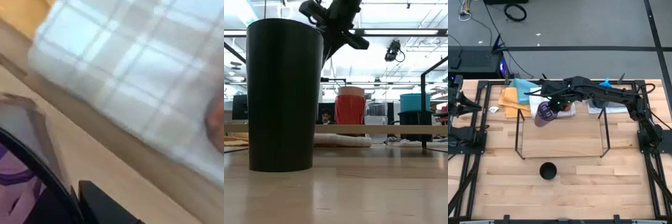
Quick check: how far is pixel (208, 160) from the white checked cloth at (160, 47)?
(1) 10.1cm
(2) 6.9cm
1
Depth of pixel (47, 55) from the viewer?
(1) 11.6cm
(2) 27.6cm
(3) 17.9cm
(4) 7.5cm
2
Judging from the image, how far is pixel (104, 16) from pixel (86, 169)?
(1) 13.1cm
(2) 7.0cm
1
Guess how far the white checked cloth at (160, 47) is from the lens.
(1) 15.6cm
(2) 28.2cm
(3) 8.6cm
2
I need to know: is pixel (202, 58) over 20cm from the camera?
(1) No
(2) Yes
2
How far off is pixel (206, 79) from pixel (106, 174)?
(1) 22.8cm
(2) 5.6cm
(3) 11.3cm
3
